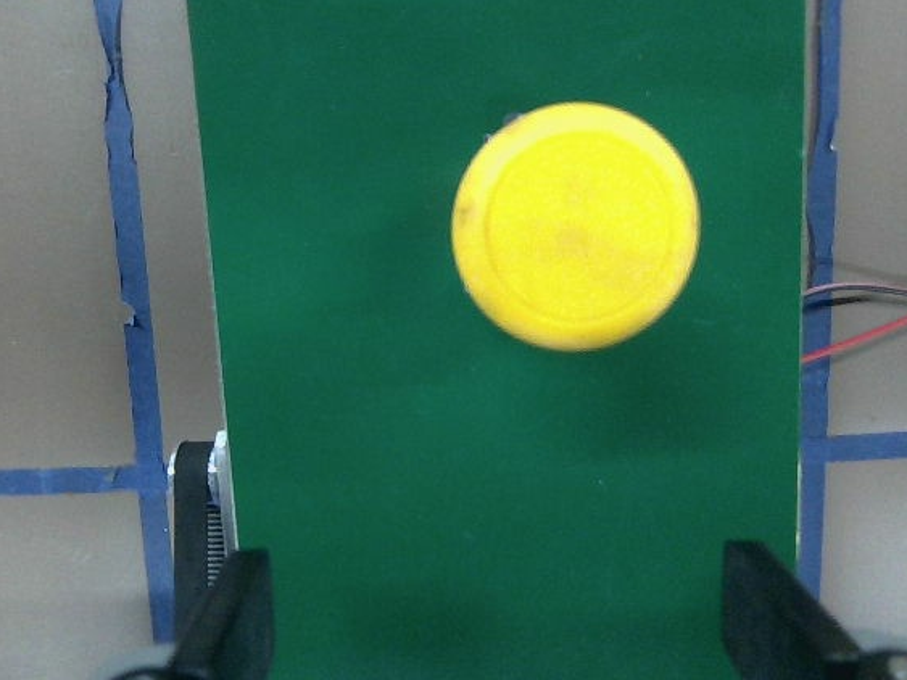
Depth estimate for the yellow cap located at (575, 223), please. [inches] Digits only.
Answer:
6
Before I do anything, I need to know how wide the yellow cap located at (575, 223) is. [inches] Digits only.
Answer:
2
